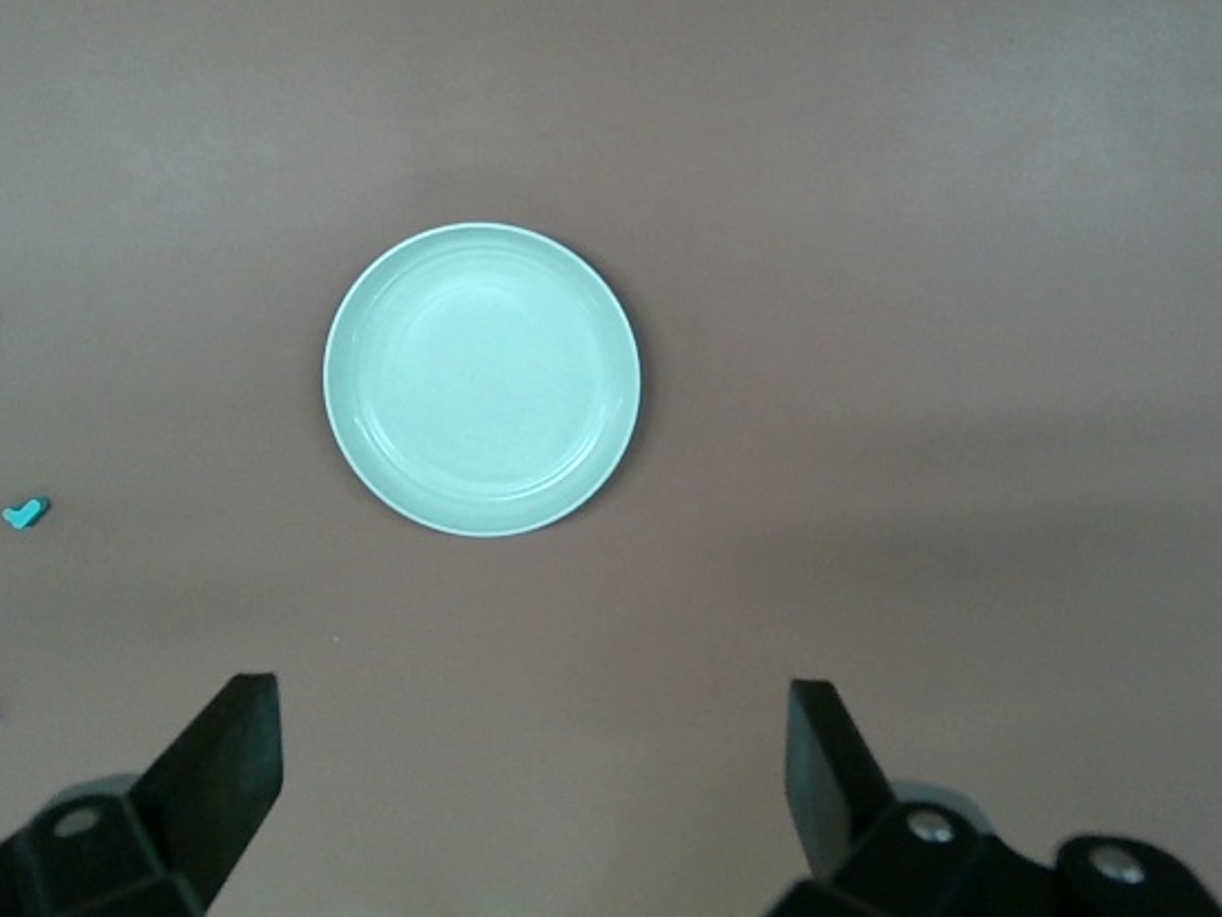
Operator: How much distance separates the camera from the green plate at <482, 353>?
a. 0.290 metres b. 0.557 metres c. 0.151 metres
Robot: b. 0.557 metres
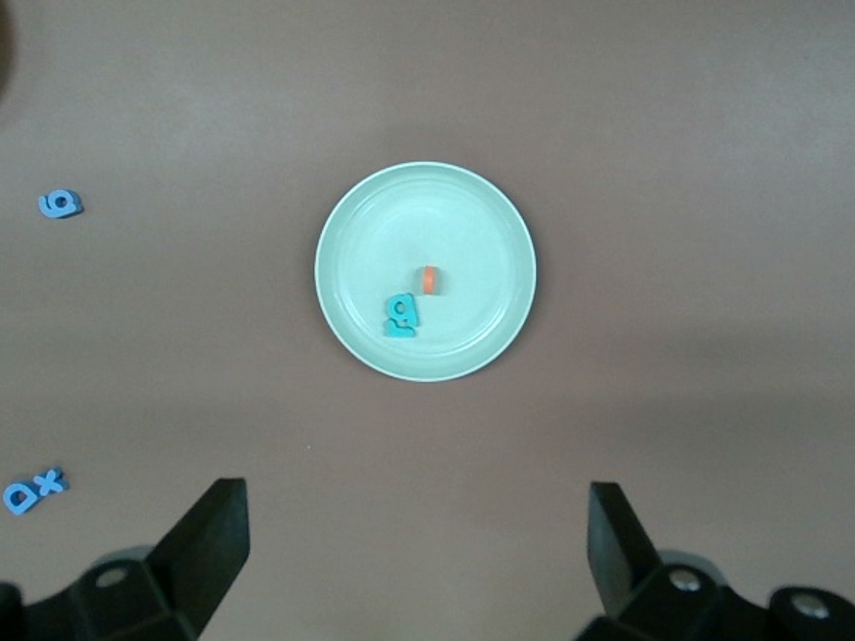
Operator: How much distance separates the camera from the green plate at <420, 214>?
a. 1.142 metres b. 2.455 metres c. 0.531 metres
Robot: c. 0.531 metres
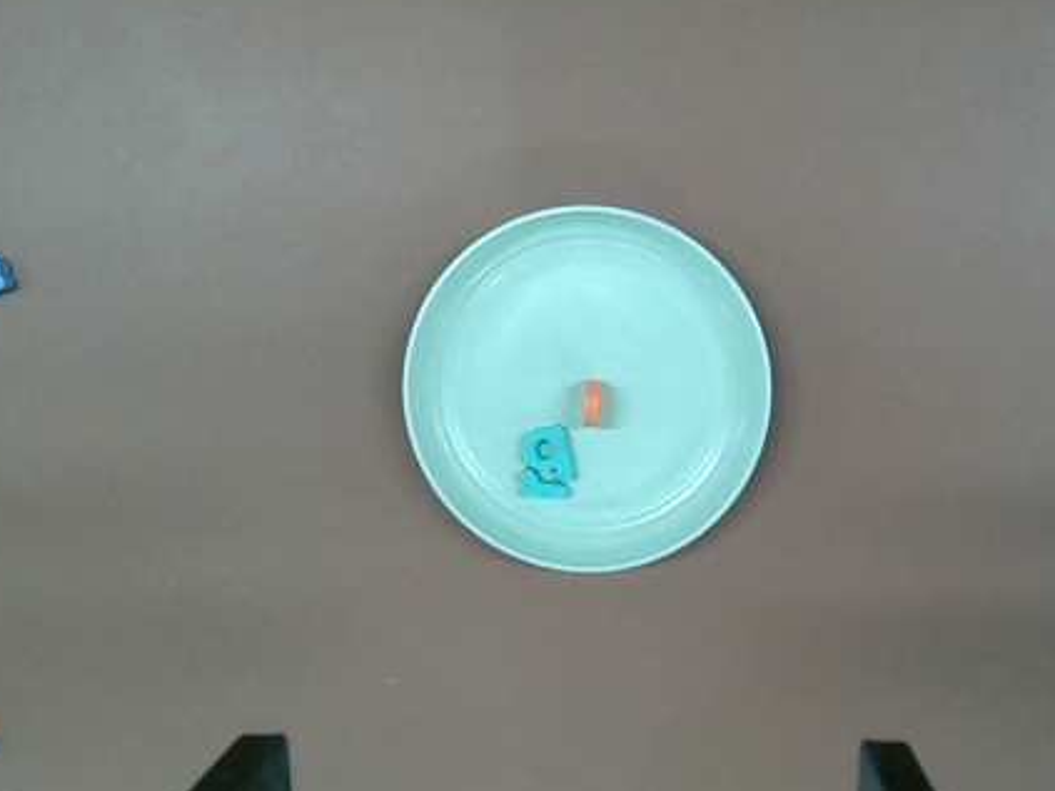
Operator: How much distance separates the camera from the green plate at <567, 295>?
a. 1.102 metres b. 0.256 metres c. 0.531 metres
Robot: c. 0.531 metres
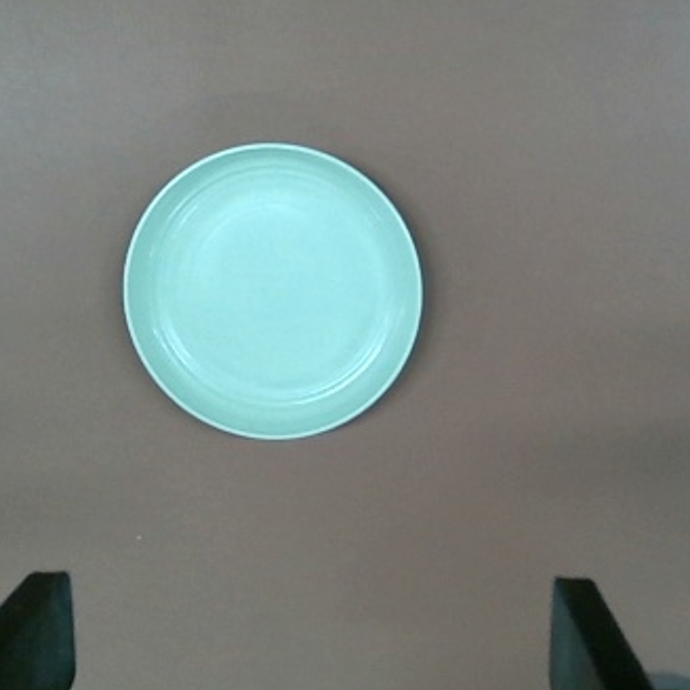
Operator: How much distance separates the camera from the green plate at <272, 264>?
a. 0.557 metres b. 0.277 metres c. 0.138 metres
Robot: a. 0.557 metres
